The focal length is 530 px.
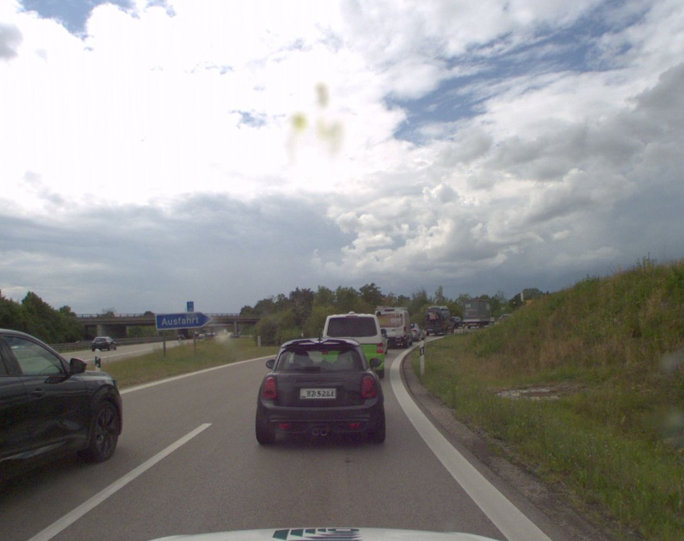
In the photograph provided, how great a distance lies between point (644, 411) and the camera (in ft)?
27.8

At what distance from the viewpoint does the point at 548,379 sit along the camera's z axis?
1303 cm

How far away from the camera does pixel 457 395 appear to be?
1108 cm

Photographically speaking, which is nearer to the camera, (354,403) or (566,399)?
(354,403)

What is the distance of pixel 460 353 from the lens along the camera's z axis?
2825 cm

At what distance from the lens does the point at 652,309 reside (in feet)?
45.2

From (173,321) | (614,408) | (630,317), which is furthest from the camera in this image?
(173,321)

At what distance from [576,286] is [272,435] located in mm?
20101

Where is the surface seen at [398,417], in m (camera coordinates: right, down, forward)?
(0.92, 2.45, 8.74)

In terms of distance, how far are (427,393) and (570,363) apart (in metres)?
4.17

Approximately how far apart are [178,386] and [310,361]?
7160 mm

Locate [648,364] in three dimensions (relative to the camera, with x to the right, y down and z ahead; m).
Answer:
(6.29, 1.94, 11.19)

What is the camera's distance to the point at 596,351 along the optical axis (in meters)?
13.6

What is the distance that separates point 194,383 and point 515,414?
9.33 metres

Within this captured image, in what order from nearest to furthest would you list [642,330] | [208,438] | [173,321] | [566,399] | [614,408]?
1. [208,438]
2. [614,408]
3. [566,399]
4. [642,330]
5. [173,321]

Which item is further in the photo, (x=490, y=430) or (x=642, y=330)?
(x=642, y=330)

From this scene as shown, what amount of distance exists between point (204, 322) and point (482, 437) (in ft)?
88.4

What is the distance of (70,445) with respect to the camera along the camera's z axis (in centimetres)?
525

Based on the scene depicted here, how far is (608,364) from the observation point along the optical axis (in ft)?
40.6

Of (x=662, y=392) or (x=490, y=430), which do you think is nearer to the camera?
(x=490, y=430)

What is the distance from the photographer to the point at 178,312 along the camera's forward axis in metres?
32.2

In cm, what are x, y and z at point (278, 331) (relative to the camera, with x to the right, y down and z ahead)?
(-739, 696, 5980)

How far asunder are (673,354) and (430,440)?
670 cm
